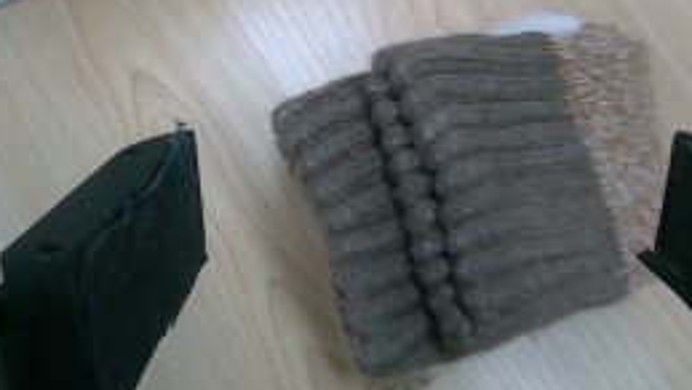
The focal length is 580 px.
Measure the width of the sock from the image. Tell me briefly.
From the image, the width of the sock is estimated at 80 mm.
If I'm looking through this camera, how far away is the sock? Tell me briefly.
Measured from the camera, the sock is 147 mm away.
